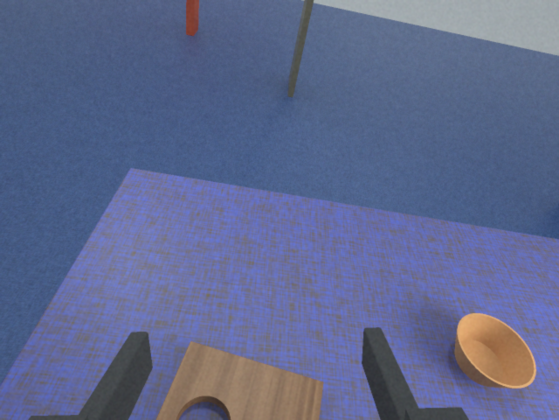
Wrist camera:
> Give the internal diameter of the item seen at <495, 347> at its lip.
approx. 2.8 inches
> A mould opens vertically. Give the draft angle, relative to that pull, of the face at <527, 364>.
approx. 21 degrees
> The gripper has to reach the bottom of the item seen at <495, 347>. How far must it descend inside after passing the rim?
approx. 1.1 inches
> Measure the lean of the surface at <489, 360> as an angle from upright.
approx. 90 degrees
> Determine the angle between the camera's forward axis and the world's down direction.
approx. 48 degrees
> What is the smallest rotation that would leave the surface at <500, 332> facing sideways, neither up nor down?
approx. 22 degrees
